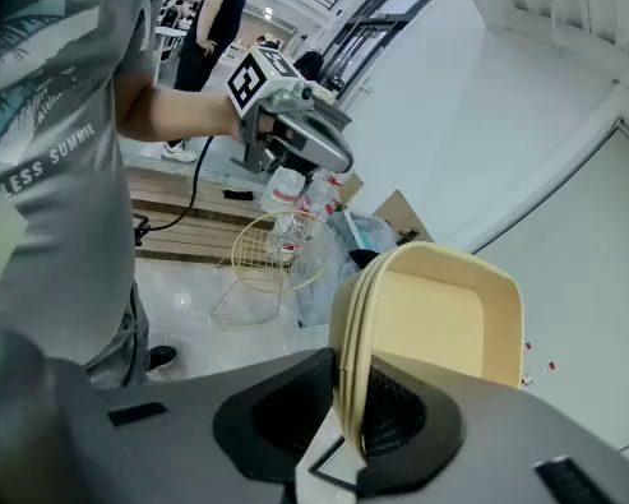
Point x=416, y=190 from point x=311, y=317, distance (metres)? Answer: 1.144 metres
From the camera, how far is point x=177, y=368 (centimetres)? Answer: 87.2 centimetres
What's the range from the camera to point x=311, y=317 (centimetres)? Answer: 125.6 centimetres
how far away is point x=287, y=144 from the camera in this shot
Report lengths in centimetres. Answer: 22.9 centimetres
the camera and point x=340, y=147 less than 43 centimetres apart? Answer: Yes
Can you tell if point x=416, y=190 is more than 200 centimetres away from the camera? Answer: No
